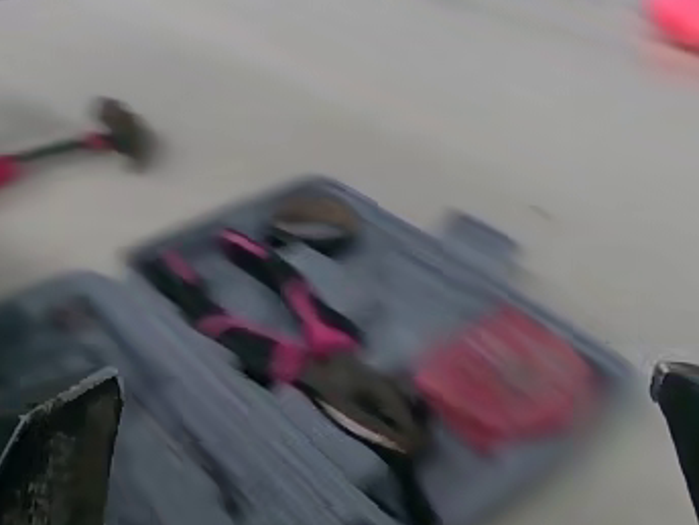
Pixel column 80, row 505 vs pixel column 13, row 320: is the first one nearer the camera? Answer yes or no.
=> yes
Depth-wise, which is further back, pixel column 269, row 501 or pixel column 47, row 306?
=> pixel column 47, row 306
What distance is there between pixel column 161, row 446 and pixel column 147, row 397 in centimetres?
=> 2.7 cm
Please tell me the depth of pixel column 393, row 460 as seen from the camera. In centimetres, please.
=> 26.1 cm
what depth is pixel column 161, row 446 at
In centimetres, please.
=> 27.2 cm
